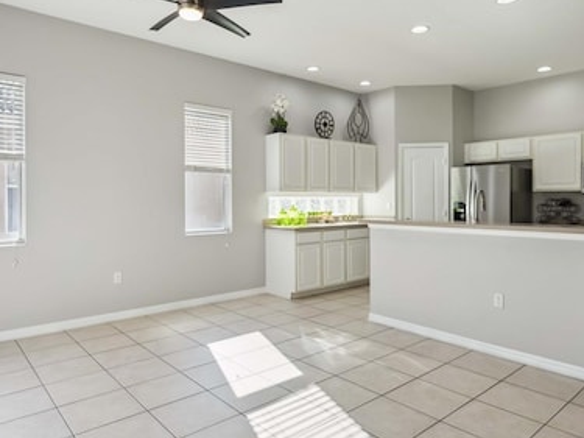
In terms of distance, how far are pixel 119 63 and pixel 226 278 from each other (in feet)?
9.27

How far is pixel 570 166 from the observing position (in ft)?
18.9

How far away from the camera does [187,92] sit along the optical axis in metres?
5.15

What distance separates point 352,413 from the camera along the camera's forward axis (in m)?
2.75

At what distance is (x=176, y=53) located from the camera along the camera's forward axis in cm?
504

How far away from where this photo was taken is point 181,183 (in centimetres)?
516

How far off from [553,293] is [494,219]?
9.14ft

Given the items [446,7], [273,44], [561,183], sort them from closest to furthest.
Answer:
[446,7] → [273,44] → [561,183]

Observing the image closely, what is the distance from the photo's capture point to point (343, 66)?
575 cm

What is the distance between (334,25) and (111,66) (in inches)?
93.0

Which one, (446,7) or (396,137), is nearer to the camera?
(446,7)

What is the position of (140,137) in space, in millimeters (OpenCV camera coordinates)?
(-1669, -899, 4787)

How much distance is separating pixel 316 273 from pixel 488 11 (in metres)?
3.59

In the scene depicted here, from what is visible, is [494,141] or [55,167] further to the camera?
[494,141]

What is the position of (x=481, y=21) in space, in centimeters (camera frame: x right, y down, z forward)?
(187, -195, 427)

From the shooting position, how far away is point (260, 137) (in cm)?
592

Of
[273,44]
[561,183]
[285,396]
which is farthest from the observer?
[561,183]

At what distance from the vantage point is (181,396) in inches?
117

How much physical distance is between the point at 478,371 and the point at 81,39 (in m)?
4.72

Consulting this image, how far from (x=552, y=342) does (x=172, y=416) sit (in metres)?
2.85

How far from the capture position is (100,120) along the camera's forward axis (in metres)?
4.48

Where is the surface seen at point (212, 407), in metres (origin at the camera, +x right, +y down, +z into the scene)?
(-0.51, 1.19, 2.84)

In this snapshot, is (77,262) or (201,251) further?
(201,251)
